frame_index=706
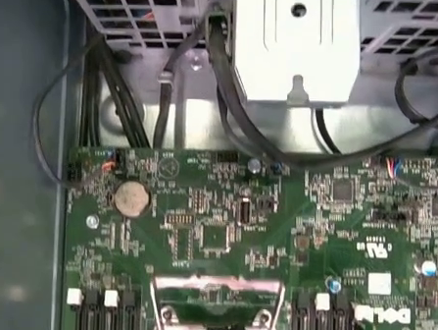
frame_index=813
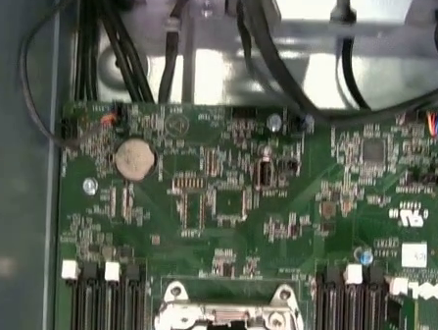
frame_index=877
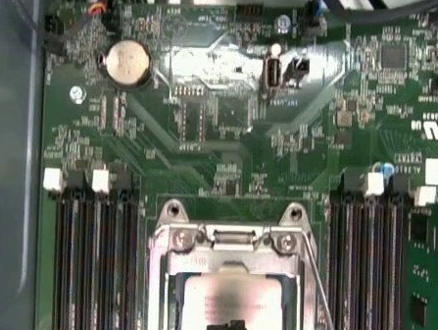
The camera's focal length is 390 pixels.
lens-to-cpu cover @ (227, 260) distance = 0.17 meters.
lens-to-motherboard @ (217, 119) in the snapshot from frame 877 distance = 0.18 meters.
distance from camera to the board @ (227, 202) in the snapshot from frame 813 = 0.20 meters.
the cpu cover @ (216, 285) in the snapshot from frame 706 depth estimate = 0.22 meters.
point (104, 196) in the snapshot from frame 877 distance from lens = 0.17 meters.
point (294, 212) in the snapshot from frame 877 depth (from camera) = 0.18 meters.
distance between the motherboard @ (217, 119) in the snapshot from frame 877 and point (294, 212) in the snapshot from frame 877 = 0.06 meters.
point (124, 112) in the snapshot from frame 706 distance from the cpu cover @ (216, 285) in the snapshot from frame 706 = 0.12 meters.
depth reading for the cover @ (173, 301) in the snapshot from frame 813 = 0.19 meters.
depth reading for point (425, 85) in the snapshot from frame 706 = 0.25 meters.
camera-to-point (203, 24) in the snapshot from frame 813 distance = 0.22 meters.
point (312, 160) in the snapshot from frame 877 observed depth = 0.18 meters.
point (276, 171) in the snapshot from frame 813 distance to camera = 0.20 meters.
